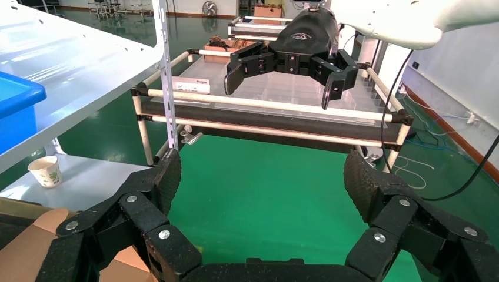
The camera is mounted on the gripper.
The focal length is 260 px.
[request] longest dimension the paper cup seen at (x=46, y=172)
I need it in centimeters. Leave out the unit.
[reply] 9.3
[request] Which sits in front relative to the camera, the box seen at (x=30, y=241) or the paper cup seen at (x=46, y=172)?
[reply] box
